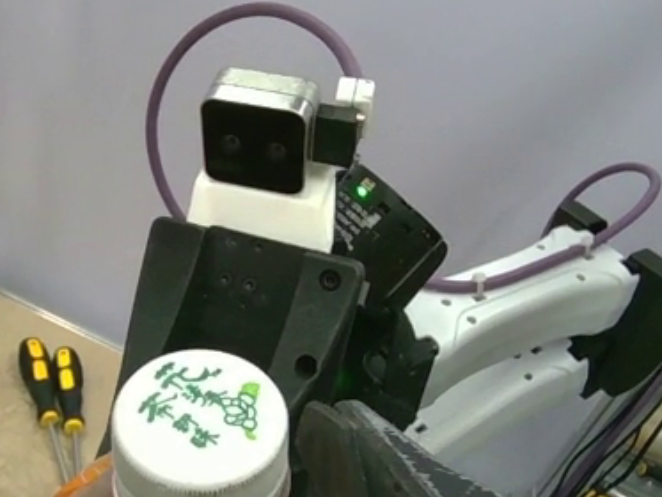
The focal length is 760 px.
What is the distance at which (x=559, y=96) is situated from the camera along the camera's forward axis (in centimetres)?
70.8

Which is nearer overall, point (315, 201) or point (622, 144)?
point (315, 201)

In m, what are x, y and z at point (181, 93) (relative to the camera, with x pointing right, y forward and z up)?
(-0.149, 0.750, 0.154)

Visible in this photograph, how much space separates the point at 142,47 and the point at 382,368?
480mm

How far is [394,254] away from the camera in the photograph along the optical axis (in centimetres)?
36.2

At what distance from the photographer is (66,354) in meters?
0.714

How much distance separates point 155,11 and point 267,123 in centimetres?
50.5

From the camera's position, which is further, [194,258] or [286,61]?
[286,61]

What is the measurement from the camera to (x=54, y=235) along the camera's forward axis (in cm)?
83.1

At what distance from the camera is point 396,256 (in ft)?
1.189

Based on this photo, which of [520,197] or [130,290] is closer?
[520,197]

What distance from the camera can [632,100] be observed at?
701mm

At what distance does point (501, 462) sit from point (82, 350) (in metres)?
0.470

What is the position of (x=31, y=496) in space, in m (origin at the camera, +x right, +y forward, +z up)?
(-0.246, 0.587, -0.204)

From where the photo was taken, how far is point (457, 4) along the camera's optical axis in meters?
0.689

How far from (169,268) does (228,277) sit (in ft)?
0.075

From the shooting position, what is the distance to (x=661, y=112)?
0.702 meters

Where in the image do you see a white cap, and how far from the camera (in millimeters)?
(201, 428), 123 millimeters
